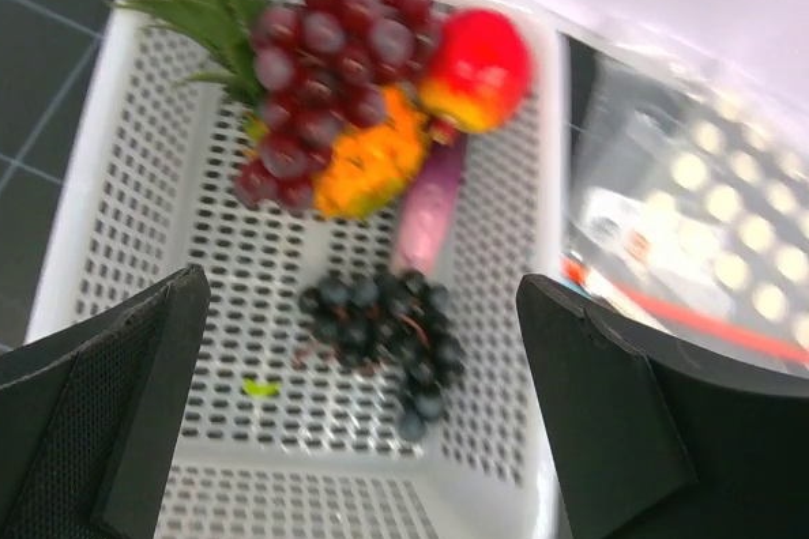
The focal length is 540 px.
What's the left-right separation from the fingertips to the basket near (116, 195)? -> 134 millimetres to the left.
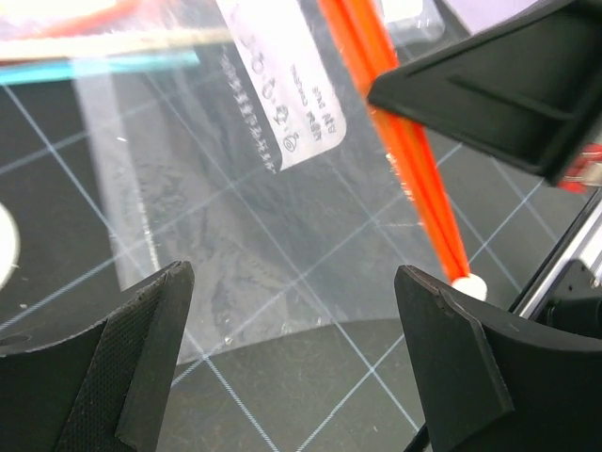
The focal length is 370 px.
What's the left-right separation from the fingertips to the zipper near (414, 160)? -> 60 millimetres to the right.
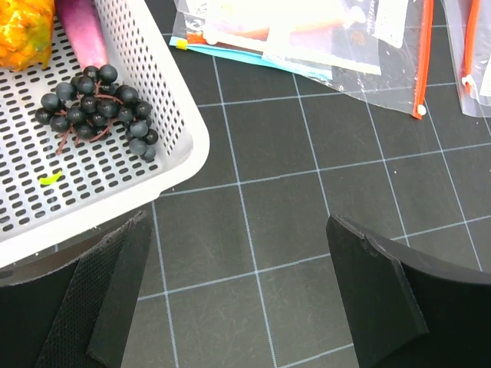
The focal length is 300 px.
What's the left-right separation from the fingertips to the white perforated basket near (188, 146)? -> 49 millimetres to the left.
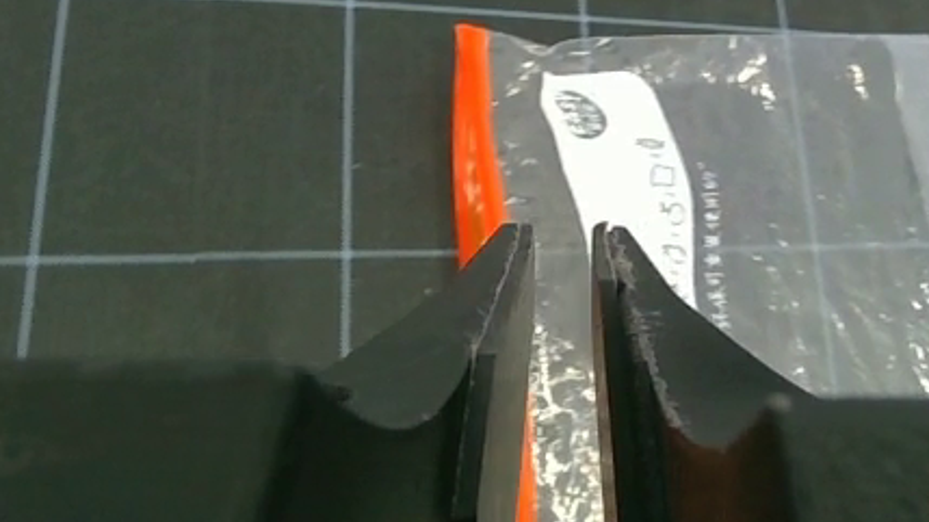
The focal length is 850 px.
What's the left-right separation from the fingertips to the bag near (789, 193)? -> 102 millimetres to the right.
